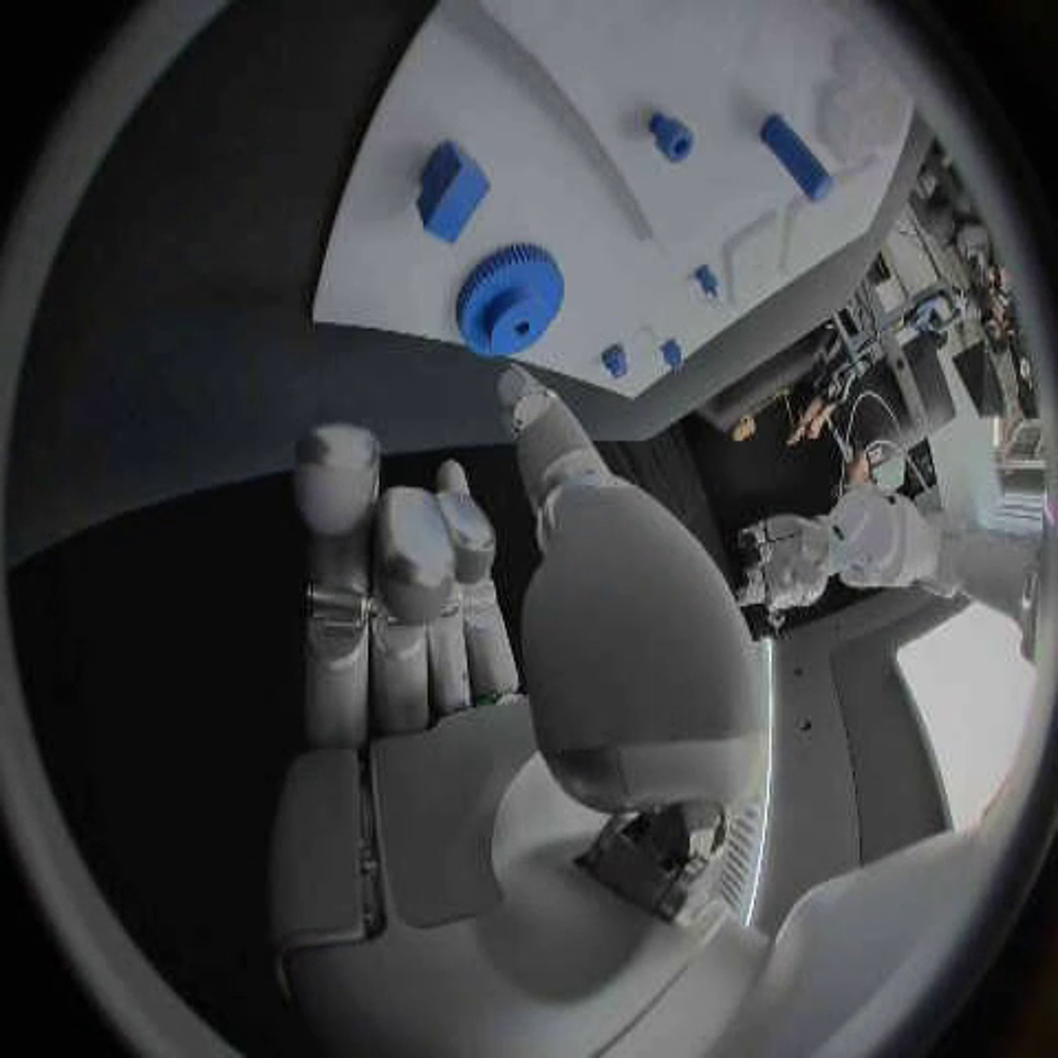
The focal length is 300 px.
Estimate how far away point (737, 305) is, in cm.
23.4
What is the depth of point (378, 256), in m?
0.095
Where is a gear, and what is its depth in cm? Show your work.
Pixel: (510, 298)
Opposite edges: (510, 247), (510, 355)
Size in pixels = 355 − 247 = 108 px
Physical size ≈ 4.8 cm
Depth = focal length × physical size ÷ size in pixels = 300 × 4.8 ÷ 108 = 13.3 cm
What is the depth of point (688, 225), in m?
0.131
